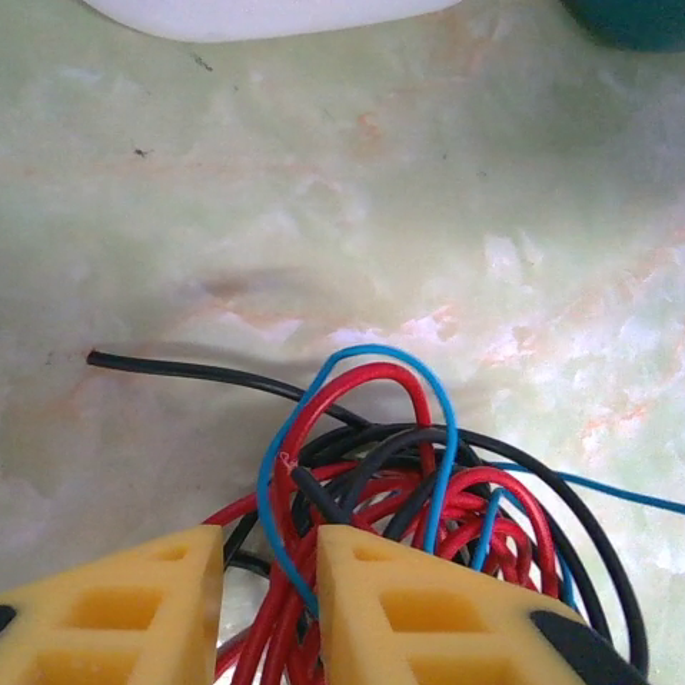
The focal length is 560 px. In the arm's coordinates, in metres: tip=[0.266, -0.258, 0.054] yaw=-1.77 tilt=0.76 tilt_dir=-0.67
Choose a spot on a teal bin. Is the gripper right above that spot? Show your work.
Teal bin: pixel (632, 25)
Spot straight below the gripper: (204, 492)
Error right in the image ≈ 0.135 m
Error up in the image ≈ 0.147 m
Image right, in the arm's axes = (cos(yaw), sin(yaw)) = (cos(-1.77), sin(-1.77)) = (-0.198, -0.980)
Image up, in the arm's axes = (-sin(yaw), cos(yaw)) = (0.980, -0.198)
Move = error right · image right + error up · image up = 0.135 · (-0.198, -0.980) + 0.147 · (0.980, -0.198) = (0.117, -0.161) m
Goal = tip + move = (0.266, -0.258) + (0.117, -0.161) = (0.383, -0.419) m
Length of the move = √(0.117² + (-0.161)²) = 0.199 m
Lined up (within 0.02 m)? 0.199 ≥ 0.02, so no
